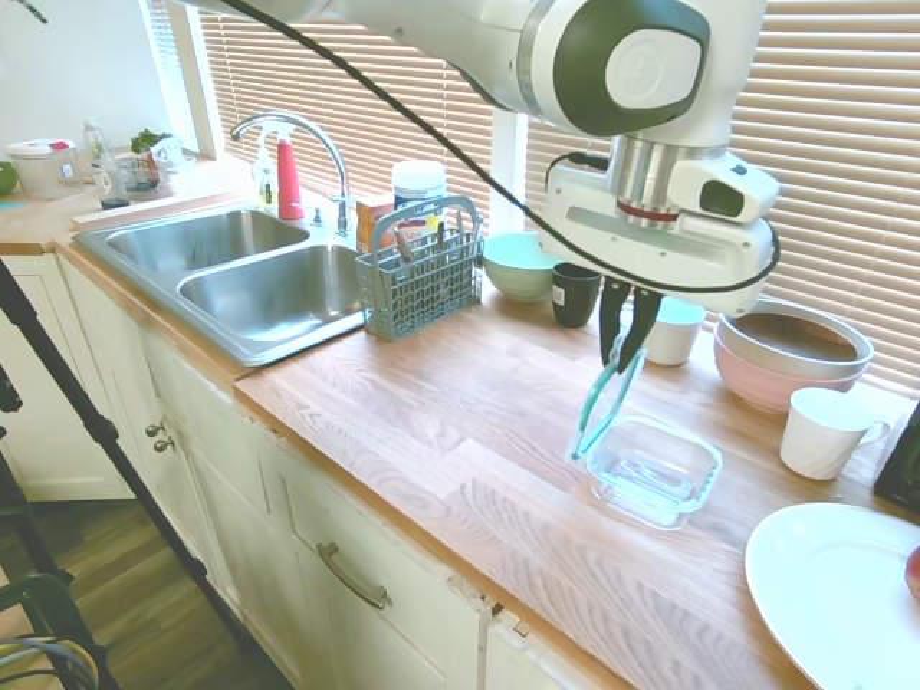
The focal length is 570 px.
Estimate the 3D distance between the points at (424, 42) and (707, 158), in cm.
22.1
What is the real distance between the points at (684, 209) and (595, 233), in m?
0.080
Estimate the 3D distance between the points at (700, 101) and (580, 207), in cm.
13.4
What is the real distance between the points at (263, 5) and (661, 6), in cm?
22.2
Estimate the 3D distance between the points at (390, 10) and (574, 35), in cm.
13.1
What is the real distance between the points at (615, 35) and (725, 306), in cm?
22.7
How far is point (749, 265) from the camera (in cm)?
42.2
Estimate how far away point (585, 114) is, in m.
0.358
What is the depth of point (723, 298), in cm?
44.8
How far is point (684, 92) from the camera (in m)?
0.364
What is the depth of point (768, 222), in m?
0.423
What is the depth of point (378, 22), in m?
0.386
